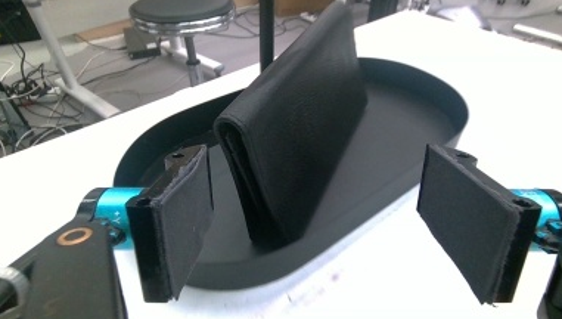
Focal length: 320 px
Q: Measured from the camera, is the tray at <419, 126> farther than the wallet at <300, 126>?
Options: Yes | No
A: Yes
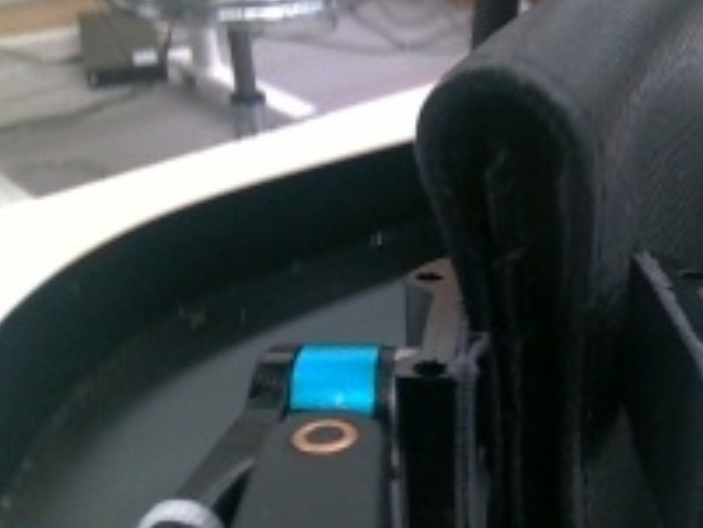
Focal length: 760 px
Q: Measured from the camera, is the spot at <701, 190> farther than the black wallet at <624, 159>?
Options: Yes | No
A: Yes
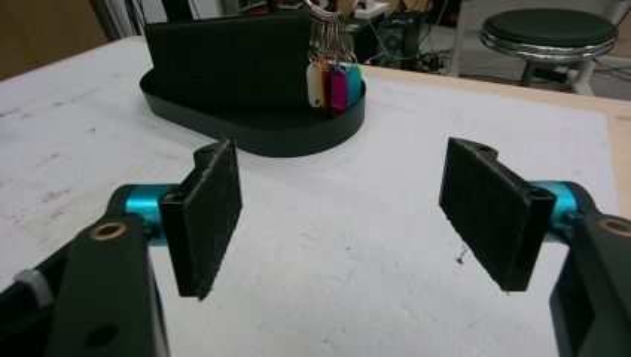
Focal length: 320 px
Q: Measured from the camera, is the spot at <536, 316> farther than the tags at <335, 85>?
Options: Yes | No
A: No
